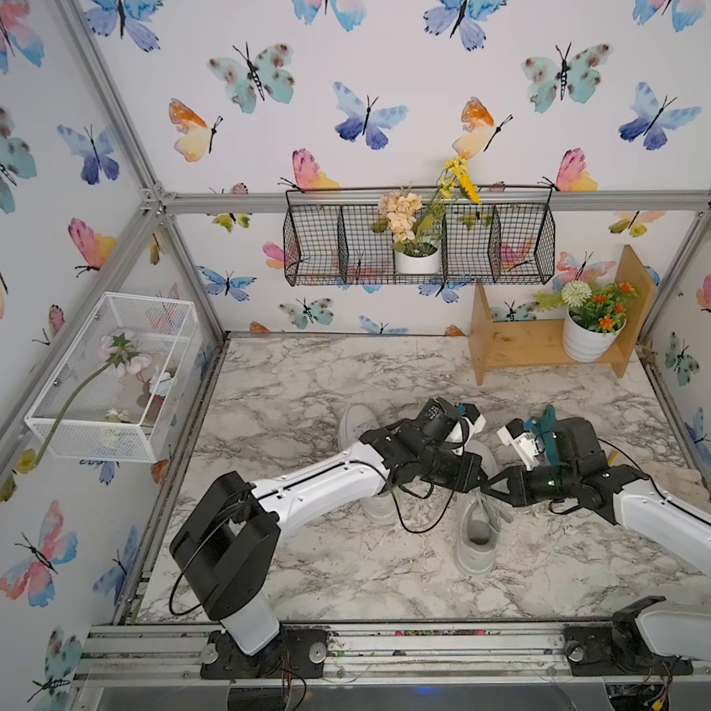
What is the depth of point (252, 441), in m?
1.026
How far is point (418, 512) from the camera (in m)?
0.914
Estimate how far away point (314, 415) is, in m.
1.070
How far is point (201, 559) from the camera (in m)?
0.463
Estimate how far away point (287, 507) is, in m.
0.476
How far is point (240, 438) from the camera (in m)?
1.028
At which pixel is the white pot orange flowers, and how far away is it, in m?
(592, 319), 1.023 m
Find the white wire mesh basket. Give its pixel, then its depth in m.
(136, 386), 0.744 m
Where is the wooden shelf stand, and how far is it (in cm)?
(513, 344), 111.5 cm
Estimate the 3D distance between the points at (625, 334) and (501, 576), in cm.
59.8
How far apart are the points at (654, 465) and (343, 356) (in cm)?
78.5
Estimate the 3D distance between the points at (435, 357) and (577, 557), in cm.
57.9
